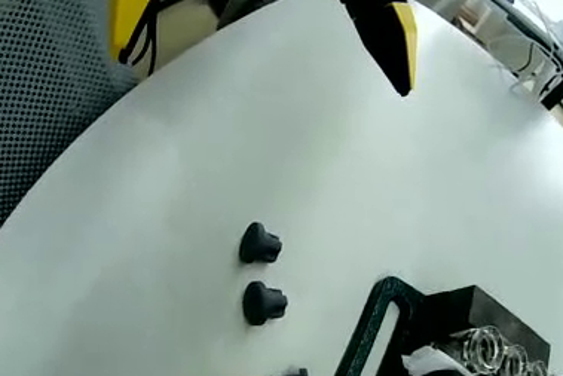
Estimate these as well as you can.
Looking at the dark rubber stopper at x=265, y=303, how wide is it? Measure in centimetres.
1.8 centimetres
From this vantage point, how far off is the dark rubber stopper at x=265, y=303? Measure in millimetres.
124 millimetres
